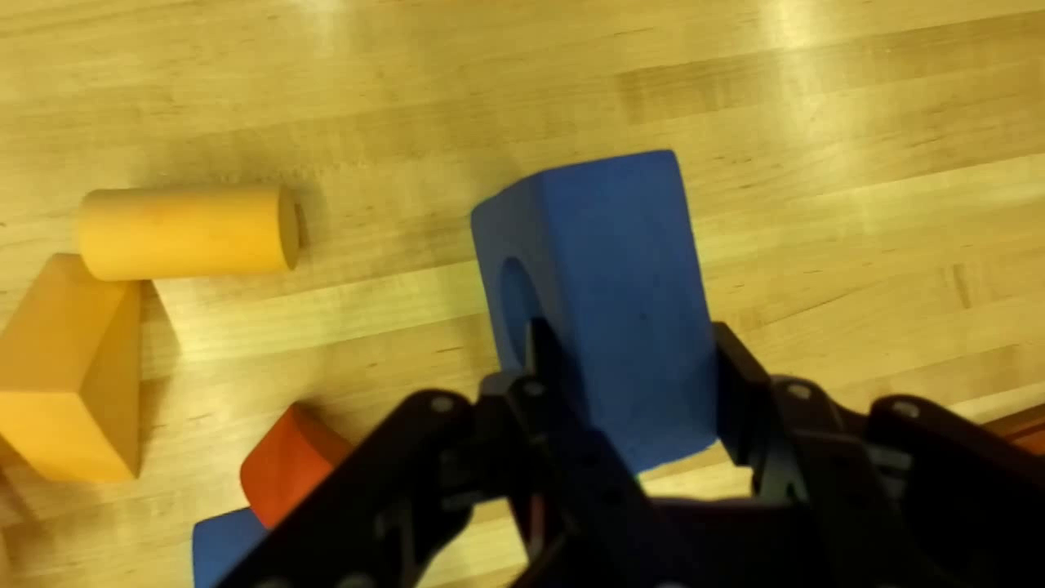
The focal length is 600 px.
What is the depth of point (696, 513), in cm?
9.2
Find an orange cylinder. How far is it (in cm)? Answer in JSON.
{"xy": [180, 231], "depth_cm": 23.6}
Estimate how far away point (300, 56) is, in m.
0.28
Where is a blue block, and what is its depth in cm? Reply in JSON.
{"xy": [582, 233], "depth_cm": 14.1}
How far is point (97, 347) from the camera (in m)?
0.24
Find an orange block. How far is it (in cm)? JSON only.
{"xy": [299, 452], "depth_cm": 25.5}
